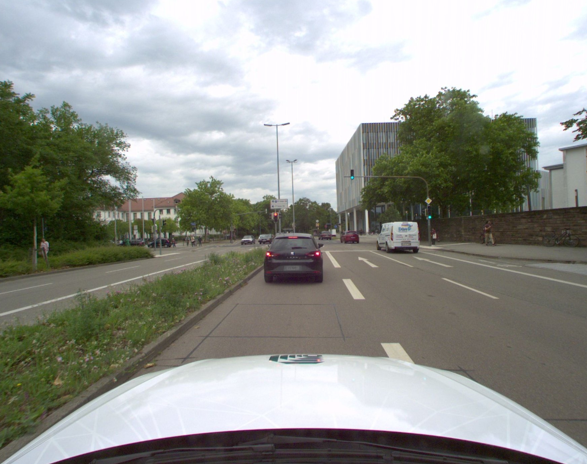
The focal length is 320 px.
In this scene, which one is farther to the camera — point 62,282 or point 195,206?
point 195,206

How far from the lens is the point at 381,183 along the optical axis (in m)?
33.5

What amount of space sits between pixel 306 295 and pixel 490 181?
34.8m

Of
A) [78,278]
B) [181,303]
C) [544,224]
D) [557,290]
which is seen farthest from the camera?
[544,224]

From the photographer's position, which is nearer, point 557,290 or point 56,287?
point 557,290

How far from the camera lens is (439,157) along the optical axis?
2990 cm

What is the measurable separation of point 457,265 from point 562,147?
53.9m

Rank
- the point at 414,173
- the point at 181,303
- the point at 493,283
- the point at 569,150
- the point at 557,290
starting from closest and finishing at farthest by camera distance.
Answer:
the point at 181,303 < the point at 557,290 < the point at 493,283 < the point at 414,173 < the point at 569,150

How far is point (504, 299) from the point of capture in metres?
6.98

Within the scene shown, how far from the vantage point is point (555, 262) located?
13691 mm

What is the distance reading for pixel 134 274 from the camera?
1318 cm

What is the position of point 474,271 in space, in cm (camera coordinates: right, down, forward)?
(636, 138, 1143)

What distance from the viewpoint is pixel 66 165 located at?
2407cm

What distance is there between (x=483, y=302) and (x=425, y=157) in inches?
968

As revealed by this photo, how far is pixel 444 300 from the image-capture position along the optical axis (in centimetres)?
694

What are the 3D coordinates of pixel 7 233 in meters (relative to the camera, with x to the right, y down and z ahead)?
(-19.64, 0.10, 22.15)

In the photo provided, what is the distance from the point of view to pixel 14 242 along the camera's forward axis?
73.9 feet

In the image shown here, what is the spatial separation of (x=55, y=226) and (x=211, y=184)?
113 feet

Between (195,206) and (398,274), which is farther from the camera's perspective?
(195,206)

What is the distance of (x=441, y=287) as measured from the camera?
852cm

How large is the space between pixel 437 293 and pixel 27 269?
16924 millimetres

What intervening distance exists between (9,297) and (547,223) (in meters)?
26.4

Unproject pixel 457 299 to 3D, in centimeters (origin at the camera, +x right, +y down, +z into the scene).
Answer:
(353, 145, 705)
